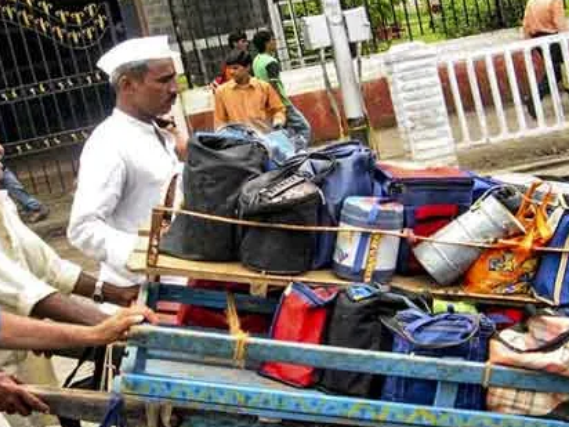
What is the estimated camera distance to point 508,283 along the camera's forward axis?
130 inches

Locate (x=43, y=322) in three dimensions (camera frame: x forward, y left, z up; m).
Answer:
(2.98, 0.67, -0.30)

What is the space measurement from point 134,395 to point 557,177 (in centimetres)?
179

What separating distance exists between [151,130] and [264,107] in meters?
4.90

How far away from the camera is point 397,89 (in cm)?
1063

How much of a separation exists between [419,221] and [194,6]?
452 inches

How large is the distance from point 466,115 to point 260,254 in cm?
970

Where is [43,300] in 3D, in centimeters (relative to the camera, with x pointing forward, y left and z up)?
(351, 78, -28)

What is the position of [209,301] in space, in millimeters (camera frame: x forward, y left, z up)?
(3791, 261, -307)

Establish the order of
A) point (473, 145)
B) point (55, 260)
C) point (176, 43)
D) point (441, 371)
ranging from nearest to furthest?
point (441, 371) → point (55, 260) → point (473, 145) → point (176, 43)

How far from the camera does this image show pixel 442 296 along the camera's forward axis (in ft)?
10.9

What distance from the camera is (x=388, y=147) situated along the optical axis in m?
12.5

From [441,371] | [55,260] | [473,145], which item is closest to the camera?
[441,371]

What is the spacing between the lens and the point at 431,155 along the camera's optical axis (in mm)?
10707

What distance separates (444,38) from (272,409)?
41.1 feet

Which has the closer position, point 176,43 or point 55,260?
point 55,260

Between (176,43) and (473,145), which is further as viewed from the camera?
(176,43)

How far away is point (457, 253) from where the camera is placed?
3299 mm

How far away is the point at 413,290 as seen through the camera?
11.0 feet

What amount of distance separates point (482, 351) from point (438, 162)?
7.69 metres

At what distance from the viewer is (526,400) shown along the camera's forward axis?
311cm

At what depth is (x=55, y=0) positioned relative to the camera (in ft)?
59.0

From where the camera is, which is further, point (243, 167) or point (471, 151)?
point (471, 151)
